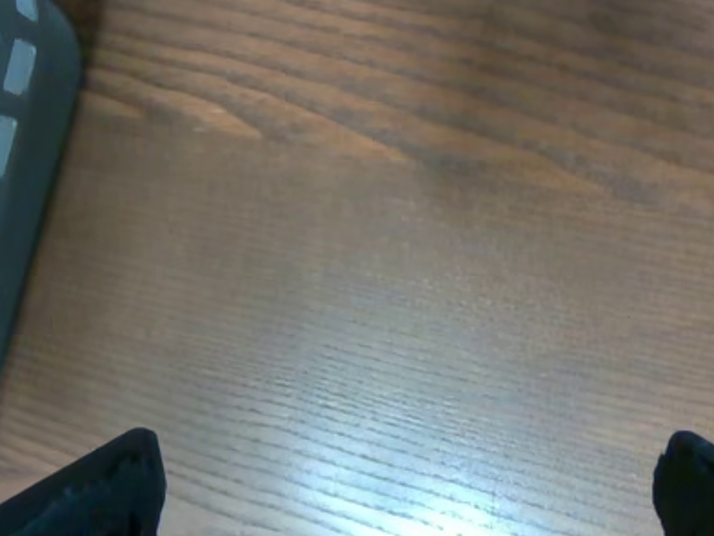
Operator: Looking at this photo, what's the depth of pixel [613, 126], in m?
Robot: Around 0.254 m.
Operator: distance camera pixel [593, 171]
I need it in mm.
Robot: Around 256 mm.
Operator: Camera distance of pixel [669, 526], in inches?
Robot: Around 3.5 in.
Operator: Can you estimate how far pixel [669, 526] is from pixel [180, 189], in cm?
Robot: Around 25.7 cm.
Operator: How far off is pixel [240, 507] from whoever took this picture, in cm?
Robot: Around 29.2 cm.
